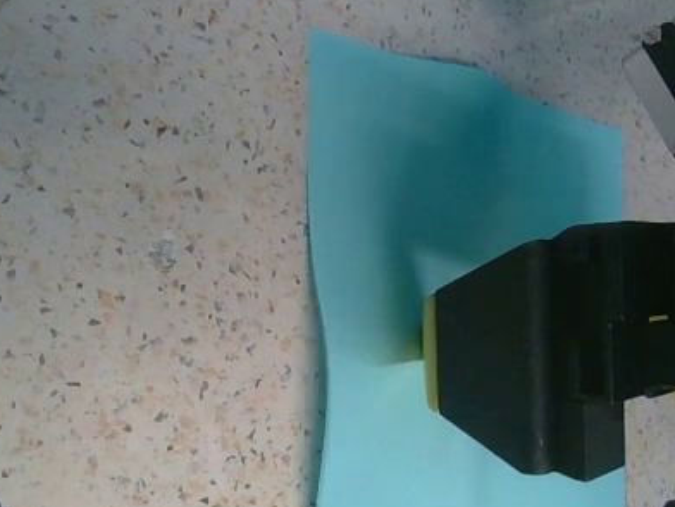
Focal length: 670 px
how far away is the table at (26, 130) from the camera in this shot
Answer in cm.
15.1 cm or so.
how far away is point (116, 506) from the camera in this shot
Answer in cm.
15.8 cm or so.
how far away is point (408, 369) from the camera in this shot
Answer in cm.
22.7 cm or so.
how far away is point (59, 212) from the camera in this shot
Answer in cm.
15.5 cm or so.
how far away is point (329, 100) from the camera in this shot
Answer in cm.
21.0 cm or so.
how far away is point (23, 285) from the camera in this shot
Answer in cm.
14.8 cm or so.
